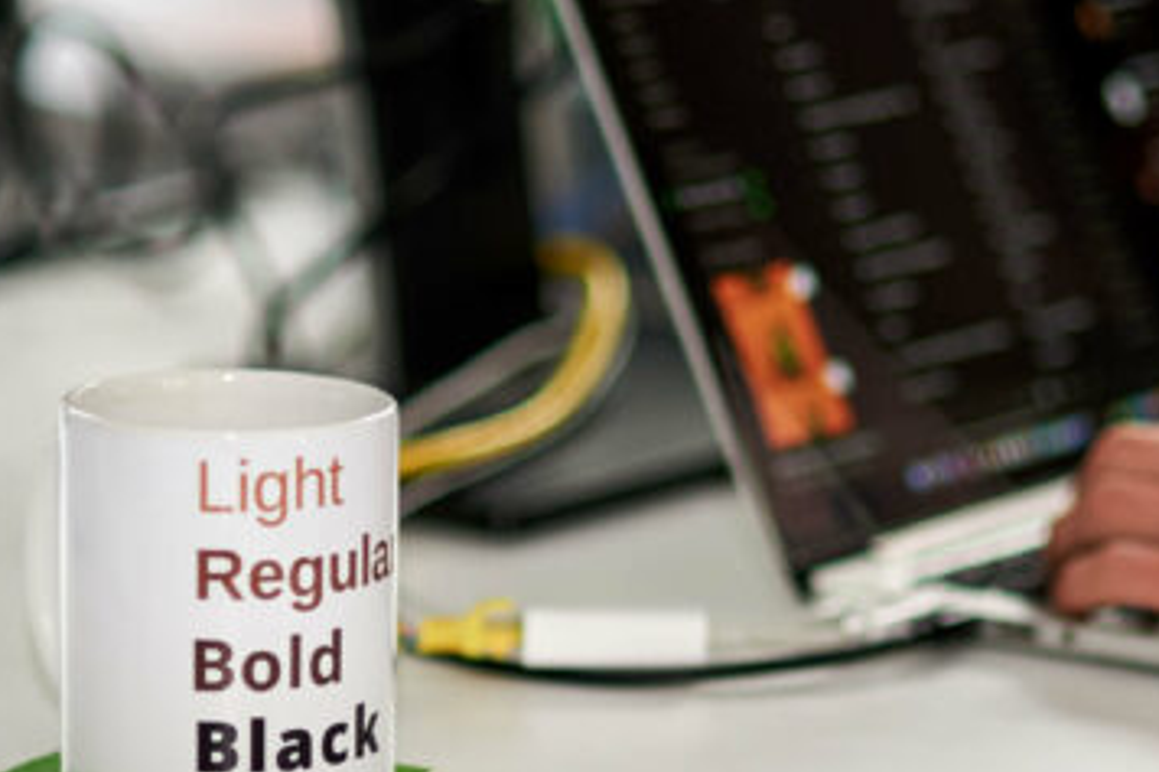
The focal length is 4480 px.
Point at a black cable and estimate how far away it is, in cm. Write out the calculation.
Position in the image: (724, 672)
Endpoints: (418, 653), (978, 627)
Span in the image = √((978 − 418)² + (653 − 627)²) = 561 px
Physical span ≈ 15.0 cm
Depth = focal length × physical span / span in the image = 4480 × 15.0 / 561 = 119.8 cm
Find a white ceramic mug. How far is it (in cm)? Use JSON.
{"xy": [226, 594], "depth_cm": 103.1}
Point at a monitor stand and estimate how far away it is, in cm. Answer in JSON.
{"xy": [486, 242], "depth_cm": 141.3}
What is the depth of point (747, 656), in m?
1.18
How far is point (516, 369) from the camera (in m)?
1.42
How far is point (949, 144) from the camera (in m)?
1.32
